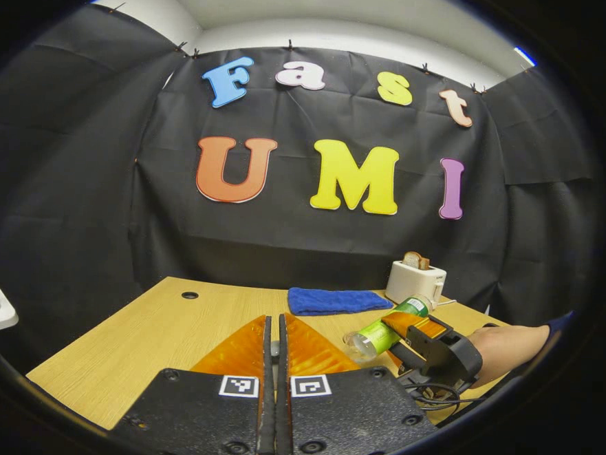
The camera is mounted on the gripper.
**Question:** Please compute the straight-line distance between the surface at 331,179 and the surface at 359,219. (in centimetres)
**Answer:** 19.2 cm

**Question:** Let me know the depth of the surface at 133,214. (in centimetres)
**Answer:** 68.1 cm

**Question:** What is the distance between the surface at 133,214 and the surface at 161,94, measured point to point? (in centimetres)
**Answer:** 69.7 cm

